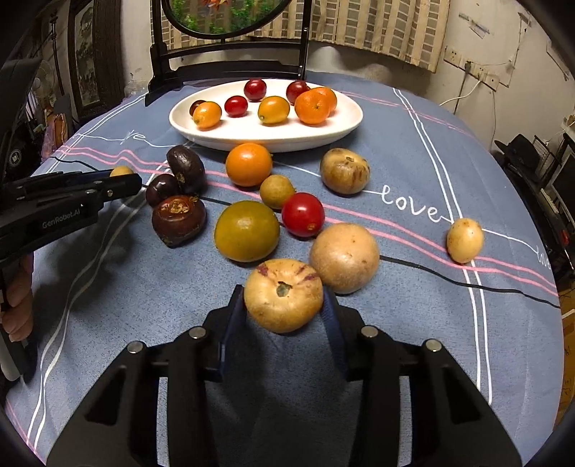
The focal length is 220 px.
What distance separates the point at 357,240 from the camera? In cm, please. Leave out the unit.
12.0
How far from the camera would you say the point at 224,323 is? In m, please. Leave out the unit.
0.085
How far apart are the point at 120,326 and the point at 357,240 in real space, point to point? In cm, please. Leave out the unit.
15.9
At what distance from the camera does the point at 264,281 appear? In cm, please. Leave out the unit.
10.7
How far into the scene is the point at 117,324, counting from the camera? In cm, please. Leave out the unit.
10.5
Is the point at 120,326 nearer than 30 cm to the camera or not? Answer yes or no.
Yes
